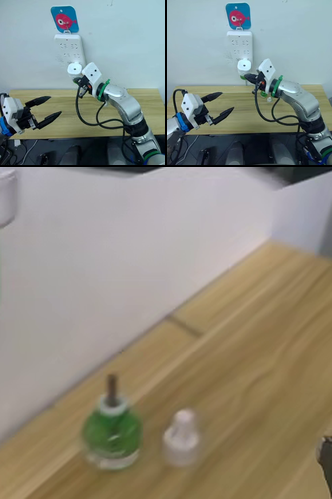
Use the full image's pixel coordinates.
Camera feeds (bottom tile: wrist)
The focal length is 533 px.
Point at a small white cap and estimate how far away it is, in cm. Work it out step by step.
Position in the image: (178, 438)
Edge pixels: (162, 437), (200, 437)
Size in pixels = 200 − 162 = 38 px
Physical size ≈ 2.7 cm
Distance from the camera = focal length × physical size / size in pixels = 533 × 2.7 / 38 = 37.9 cm
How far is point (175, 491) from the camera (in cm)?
37.9
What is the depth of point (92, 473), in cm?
39.5
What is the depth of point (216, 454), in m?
0.403
